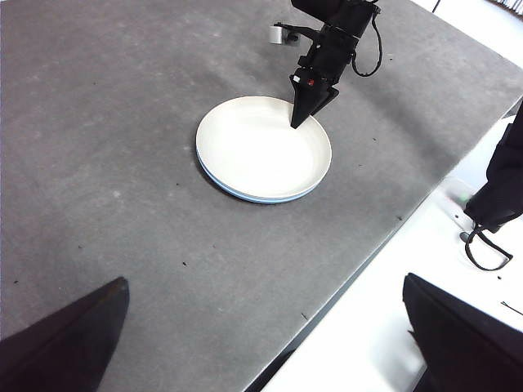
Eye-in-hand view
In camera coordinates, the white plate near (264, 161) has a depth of 55.5 cm.
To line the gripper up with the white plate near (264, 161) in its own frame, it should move 0.6 cm to the left and 7.4 cm down.
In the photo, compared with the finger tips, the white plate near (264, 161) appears higher.
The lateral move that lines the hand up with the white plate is 0.6 cm to the left.
